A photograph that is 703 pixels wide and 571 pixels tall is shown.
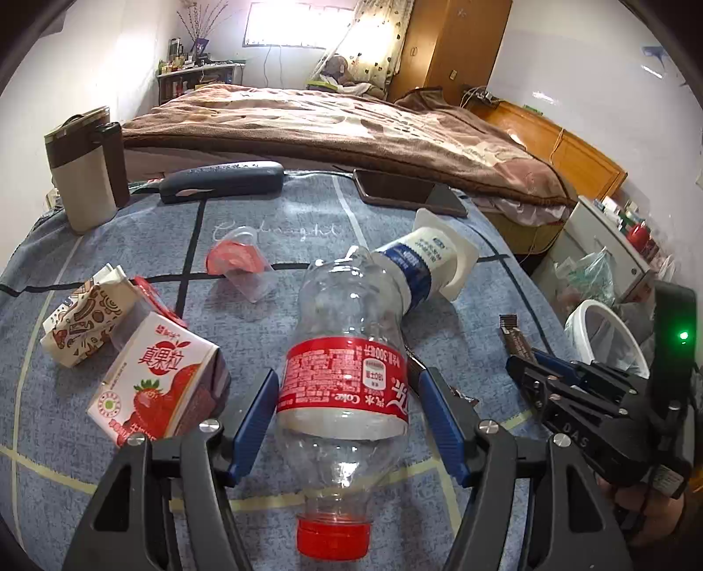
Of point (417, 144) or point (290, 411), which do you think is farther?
point (417, 144)

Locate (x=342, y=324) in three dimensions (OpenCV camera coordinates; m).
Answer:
(-0.002, 0.009, 0.115)

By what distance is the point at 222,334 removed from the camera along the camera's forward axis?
160 millimetres

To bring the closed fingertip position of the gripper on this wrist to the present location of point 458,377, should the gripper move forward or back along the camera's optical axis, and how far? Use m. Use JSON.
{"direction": "forward", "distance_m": 0.042}

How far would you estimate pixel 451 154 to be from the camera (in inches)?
31.15

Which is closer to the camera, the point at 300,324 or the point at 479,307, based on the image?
the point at 300,324

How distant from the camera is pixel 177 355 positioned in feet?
0.360

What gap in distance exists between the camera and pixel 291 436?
91mm

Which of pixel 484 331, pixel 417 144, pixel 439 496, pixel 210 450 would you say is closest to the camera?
pixel 210 450

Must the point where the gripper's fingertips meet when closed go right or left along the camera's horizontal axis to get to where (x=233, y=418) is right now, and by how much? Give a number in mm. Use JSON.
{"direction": "left", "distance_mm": 39}

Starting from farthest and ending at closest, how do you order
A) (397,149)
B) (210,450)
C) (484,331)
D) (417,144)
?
(417,144) → (397,149) → (484,331) → (210,450)

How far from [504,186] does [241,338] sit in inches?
35.61

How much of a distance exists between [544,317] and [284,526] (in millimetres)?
285

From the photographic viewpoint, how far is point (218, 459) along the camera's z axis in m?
0.064

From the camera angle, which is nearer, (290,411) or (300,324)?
(290,411)

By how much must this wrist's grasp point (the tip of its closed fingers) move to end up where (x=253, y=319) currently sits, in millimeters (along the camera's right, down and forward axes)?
(-63, -24, 42)

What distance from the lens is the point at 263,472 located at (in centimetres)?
11.4

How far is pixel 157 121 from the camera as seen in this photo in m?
0.530

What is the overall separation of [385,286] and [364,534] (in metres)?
0.112

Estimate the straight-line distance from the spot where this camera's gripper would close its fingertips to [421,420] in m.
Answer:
0.060

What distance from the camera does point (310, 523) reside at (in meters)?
0.071

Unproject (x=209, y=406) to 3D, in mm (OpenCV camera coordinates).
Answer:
(-72, 54, 120)

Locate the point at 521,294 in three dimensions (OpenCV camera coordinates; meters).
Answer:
(0.180, -0.009, 0.240)

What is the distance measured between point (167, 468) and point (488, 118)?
2.253m

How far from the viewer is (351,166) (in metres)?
0.588

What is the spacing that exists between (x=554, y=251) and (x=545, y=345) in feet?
3.059

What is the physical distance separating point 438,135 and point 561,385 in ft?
4.522
